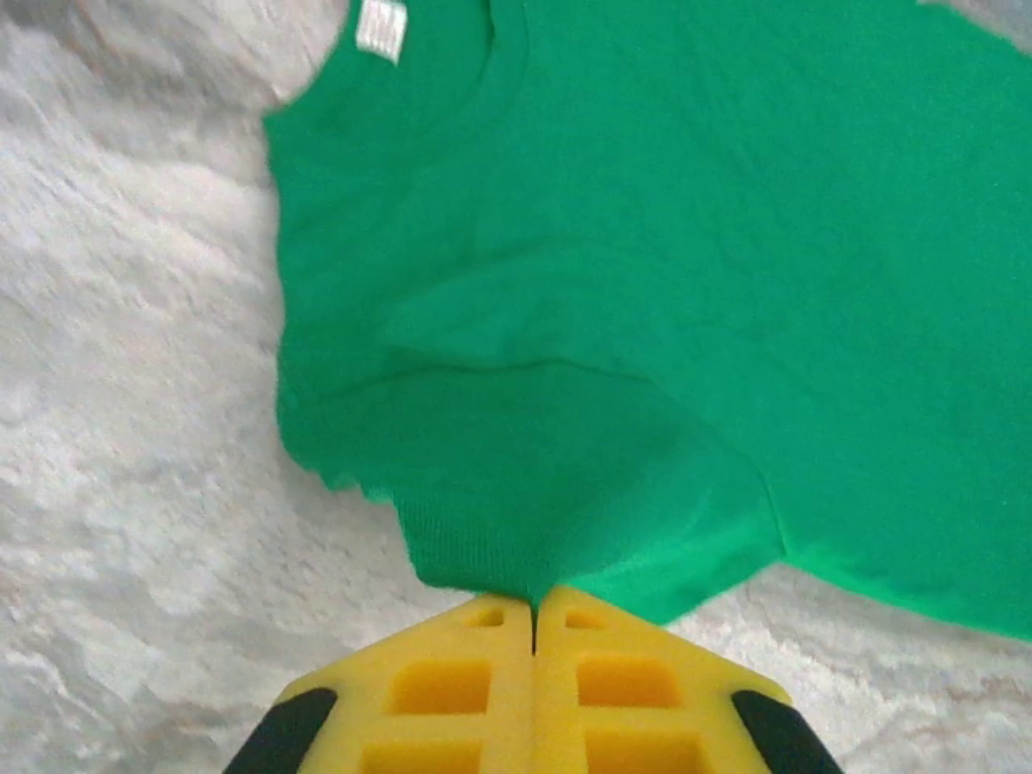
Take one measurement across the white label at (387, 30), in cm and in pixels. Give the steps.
True size ≈ 2.1 cm
Edge pixels: (359, 26), (403, 33)
Size in the image = √((403 − 359)² + (33 − 26)²) = 45 px
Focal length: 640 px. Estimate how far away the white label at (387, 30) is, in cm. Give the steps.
Distance from the camera = focal length × true size ÷ size in the image = 640 × 2.1 ÷ 45 = 29.9 cm
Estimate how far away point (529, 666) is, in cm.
6.8
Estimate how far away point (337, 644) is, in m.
0.234
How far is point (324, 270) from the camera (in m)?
0.264
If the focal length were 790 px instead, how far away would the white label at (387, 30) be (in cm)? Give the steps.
Distance from the camera = focal length × true size ÷ size in the image = 790 × 2.1 ÷ 45 = 36.9 cm
